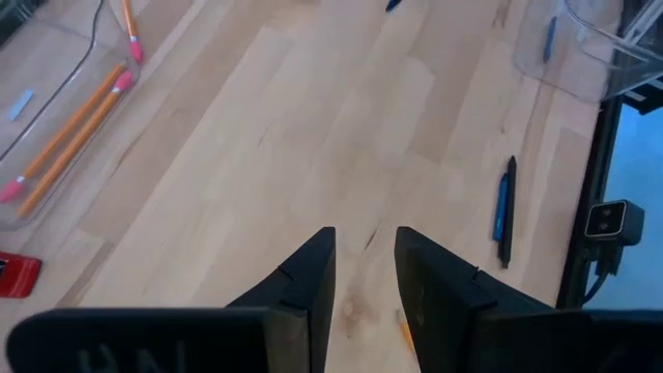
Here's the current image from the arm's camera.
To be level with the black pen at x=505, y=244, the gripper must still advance 25.6 centimeters.
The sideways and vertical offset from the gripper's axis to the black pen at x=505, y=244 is 19.2 centimeters right and 14.1 centimeters down.
